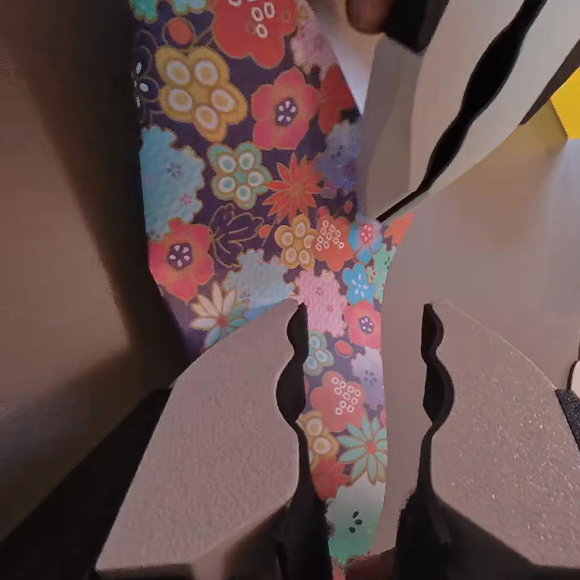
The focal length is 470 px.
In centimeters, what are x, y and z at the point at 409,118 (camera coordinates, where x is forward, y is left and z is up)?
(13.0, -3.5, 4.6)

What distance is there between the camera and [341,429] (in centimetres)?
15.0

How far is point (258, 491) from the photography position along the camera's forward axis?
7.2 cm

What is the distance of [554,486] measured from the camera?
6.5 centimetres

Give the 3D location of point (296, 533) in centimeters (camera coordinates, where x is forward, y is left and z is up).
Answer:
(7.0, -0.2, -3.8)

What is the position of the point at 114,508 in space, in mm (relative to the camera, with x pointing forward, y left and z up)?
(73, 25, -33)

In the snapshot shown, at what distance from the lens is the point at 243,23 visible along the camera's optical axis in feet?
0.421

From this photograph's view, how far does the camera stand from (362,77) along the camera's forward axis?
0.203 m

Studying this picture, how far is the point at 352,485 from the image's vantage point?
150mm

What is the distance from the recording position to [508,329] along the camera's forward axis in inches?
11.28

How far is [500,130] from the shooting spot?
0.493 feet

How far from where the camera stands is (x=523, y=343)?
30.1 cm
